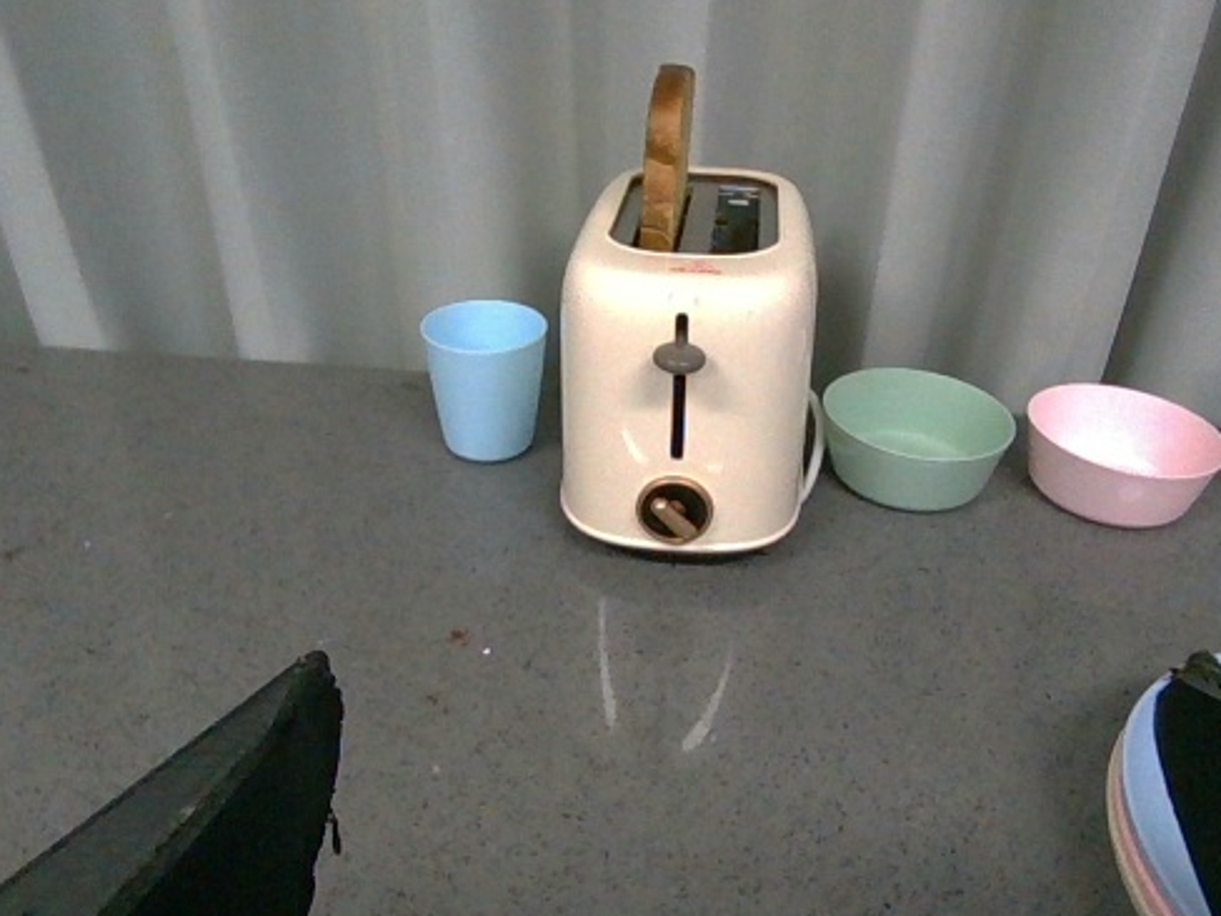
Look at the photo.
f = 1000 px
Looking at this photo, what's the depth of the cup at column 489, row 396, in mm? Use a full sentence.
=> The camera is separated from the cup at column 489, row 396 by 612 mm.
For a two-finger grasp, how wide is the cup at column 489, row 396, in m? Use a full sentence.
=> Measured across, the cup at column 489, row 396 comes to 0.066 m.
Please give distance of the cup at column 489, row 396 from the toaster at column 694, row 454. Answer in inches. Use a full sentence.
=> From the cup at column 489, row 396 to the toaster at column 694, row 454 it is 6.6 in.
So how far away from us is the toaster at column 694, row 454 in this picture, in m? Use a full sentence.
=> From the lens, the toaster at column 694, row 454 is about 0.503 m away.
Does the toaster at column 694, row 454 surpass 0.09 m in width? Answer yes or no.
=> yes
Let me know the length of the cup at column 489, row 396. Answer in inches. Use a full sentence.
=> At its longest, the cup at column 489, row 396 measures roughly 4.3 in.
